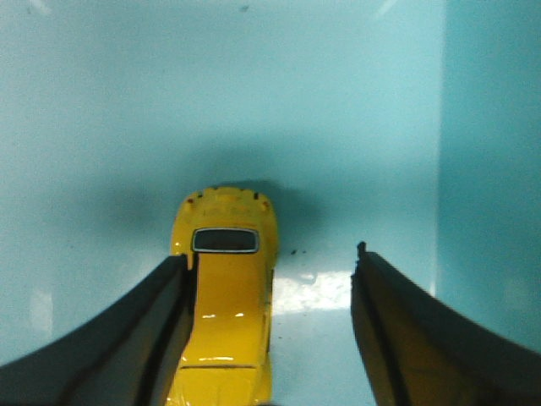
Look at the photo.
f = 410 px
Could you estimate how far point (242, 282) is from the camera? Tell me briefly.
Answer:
In camera coordinates, point (242, 282) has a depth of 16.1 cm.
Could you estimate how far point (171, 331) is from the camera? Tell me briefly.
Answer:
In camera coordinates, point (171, 331) has a depth of 10.0 cm.
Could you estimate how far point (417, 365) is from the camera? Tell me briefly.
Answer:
In camera coordinates, point (417, 365) has a depth of 8.0 cm.
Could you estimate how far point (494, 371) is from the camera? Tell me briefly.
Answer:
In camera coordinates, point (494, 371) has a depth of 6.3 cm.
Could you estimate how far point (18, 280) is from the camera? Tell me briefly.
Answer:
In camera coordinates, point (18, 280) has a depth of 19.2 cm.
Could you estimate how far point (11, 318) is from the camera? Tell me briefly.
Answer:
In camera coordinates, point (11, 318) has a depth of 19.2 cm.
